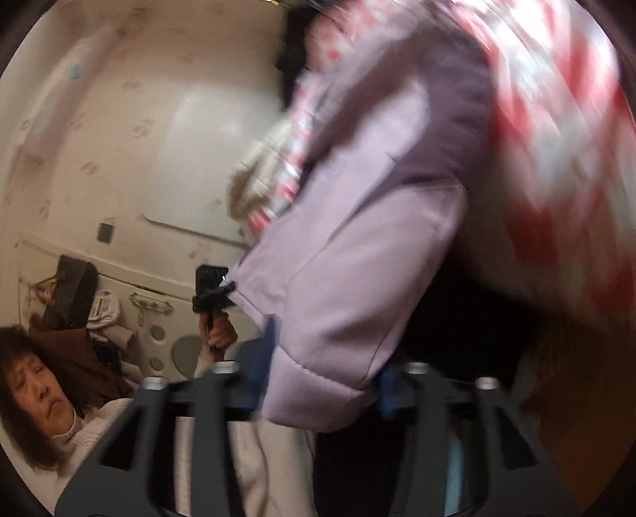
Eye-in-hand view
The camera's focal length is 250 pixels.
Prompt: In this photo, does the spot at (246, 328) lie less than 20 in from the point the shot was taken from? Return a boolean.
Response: False

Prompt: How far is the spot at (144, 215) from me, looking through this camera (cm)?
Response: 88.3

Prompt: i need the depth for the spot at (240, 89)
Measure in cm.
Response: 102.4

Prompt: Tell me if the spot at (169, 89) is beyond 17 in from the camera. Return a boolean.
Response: True

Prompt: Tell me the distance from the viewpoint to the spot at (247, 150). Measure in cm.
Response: 104.1

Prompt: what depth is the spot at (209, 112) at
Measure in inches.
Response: 38.5

